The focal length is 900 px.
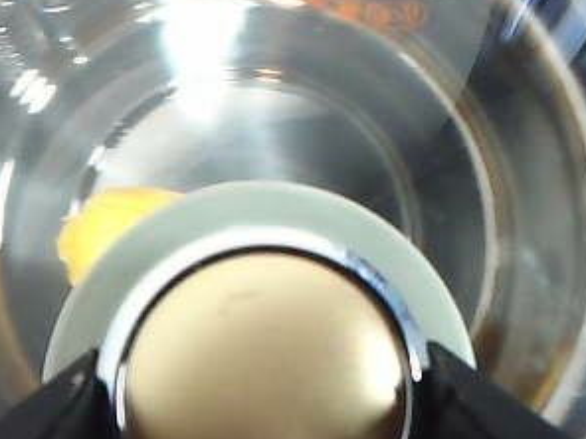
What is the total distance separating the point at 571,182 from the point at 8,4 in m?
0.149

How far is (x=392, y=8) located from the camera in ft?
0.795

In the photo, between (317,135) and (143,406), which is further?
(317,135)

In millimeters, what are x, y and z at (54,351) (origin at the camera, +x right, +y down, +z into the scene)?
(-35, 19, 132)

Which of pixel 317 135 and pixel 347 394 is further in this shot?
pixel 317 135

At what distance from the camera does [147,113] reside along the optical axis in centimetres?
31.4

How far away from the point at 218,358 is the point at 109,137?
0.707 ft

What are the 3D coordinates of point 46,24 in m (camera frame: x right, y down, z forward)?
(-0.061, -0.048, 0.219)

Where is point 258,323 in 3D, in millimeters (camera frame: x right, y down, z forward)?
(-4, 13, 114)

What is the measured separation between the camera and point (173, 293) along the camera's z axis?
11.4 cm

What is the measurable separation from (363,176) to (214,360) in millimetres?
224

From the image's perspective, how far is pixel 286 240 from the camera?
0.116 meters

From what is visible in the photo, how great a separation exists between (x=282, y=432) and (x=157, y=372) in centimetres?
1.7

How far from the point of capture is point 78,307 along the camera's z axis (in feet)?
0.429

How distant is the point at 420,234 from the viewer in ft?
1.034

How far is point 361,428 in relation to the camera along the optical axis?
0.373 ft

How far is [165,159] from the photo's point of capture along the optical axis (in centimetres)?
33.1

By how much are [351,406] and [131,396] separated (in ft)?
0.090

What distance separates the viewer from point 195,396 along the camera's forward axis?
0.112 m

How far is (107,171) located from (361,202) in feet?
0.312
